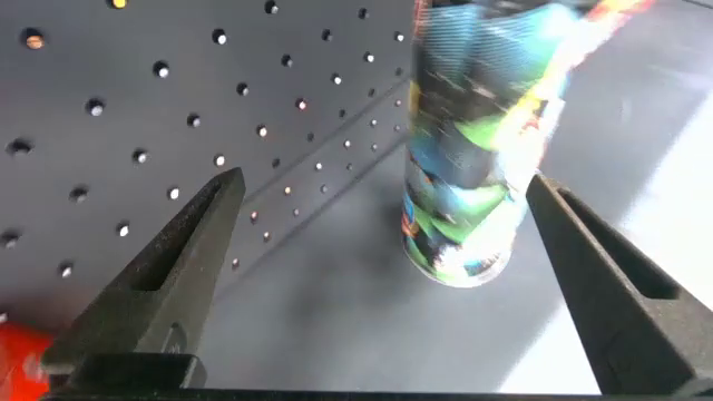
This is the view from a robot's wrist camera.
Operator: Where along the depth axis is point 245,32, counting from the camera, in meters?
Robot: 0.146 meters
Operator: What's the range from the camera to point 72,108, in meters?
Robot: 0.118 meters
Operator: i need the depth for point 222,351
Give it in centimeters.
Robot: 20.4 centimeters
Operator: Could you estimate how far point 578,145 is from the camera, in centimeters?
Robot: 28.9 centimeters
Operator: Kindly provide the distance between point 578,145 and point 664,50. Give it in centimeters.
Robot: 17.9 centimeters
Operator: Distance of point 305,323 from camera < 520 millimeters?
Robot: yes
